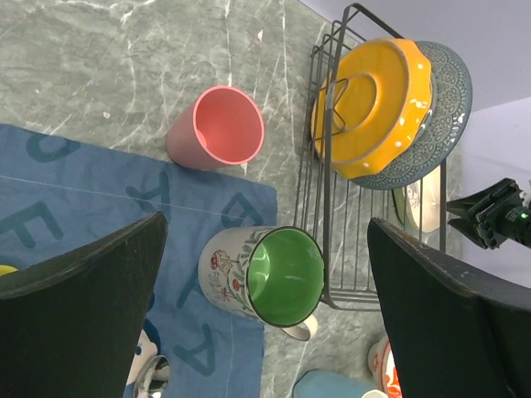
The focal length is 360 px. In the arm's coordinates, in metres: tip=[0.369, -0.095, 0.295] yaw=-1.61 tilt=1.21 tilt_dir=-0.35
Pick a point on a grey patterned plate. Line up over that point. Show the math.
Grey patterned plate: at (437, 142)
Spot straight below the gripper: (103, 241)
Gap right in the picture ≈ 0.307 m
Gap up in the picture ≈ 0.123 m
Picture right, in the arm's axes = (cos(yaw), sin(yaw)) = (cos(-1.61), sin(-1.61)) = (-0.039, -0.999)
Picture up, in the arm's axes = (-sin(yaw), cos(yaw)) = (0.999, -0.039)
Move = gap right × picture right + gap up × picture up = 0.307 × (-0.039, -0.999) + 0.123 × (0.999, -0.039) = (0.111, -0.311) m
New position = tip + move = (0.369, -0.095) + (0.111, -0.311) = (0.480, -0.406) m
Length of the move = √(0.111² + (-0.311)²) = 0.330 m
Lined up before moving (within 0.02 m)? 0.330 ≥ 0.02, so no
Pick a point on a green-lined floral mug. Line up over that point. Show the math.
Green-lined floral mug: at (261, 274)
Spot straight below the gripper: (103, 241)
Gap right in the picture ≈ 0.185 m
Gap up in the picture ≈ -0.033 m
Picture right, in the arm's axes = (cos(yaw), sin(yaw)) = (cos(-1.61), sin(-1.61)) = (-0.039, -0.999)
Picture up, in the arm's axes = (-sin(yaw), cos(yaw)) = (0.999, -0.039)
Move = gap right × picture right + gap up × picture up = 0.185 × (-0.039, -0.999) + (-0.033) × (0.999, -0.039) = (-0.040, -0.184) m
New position = tip + move = (0.369, -0.095) + (-0.040, -0.184) = (0.329, -0.279) m
Length of the move = √((-0.040)² + (-0.184)²) = 0.188 m
Lined up before moving (within 0.02 m)? 0.188 ≥ 0.02, so no
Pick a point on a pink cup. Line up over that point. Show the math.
Pink cup: at (219, 132)
Spot straight below the gripper: (103, 241)
Gap right in the picture ≈ 0.101 m
Gap up in the picture ≈ 0.129 m
Picture right, in the arm's axes = (cos(yaw), sin(yaw)) = (cos(-1.61), sin(-1.61)) = (-0.039, -0.999)
Picture up, in the arm's axes = (-sin(yaw), cos(yaw)) = (0.999, -0.039)
Move = gap right × picture right + gap up × picture up = 0.101 × (-0.039, -0.999) + 0.129 × (0.999, -0.039) = (0.125, -0.106) m
New position = tip + move = (0.369, -0.095) + (0.125, -0.106) = (0.494, -0.201) m
Length of the move = √(0.125² + (-0.106)²) = 0.164 m
Lined up before moving (within 0.02 m)? 0.164 ≥ 0.02, so no
